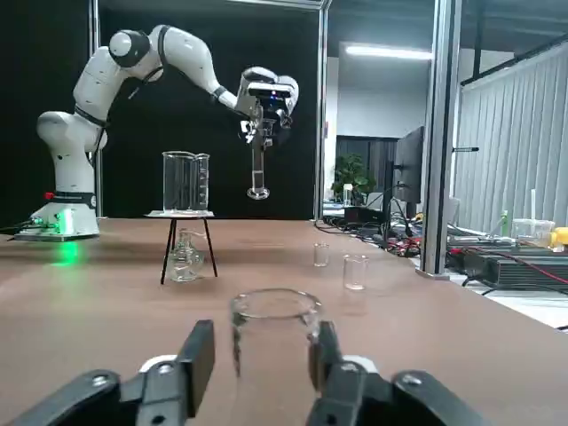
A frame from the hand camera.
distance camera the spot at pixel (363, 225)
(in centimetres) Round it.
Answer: Measured from the camera, the spot at pixel (363, 225) is 149 centimetres away.
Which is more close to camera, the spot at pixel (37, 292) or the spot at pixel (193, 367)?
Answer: Of the two, the spot at pixel (37, 292) and the spot at pixel (193, 367), the one nearest the camera is the spot at pixel (193, 367).
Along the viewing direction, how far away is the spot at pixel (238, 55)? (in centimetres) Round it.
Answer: As far as I can tell, the spot at pixel (238, 55) is 179 centimetres from the camera.
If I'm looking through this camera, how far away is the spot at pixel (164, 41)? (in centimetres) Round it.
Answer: The distance between the lens and the spot at pixel (164, 41) is 95 centimetres.
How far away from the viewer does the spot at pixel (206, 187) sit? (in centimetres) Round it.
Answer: The camera's distance to the spot at pixel (206, 187) comes out to 70 centimetres.
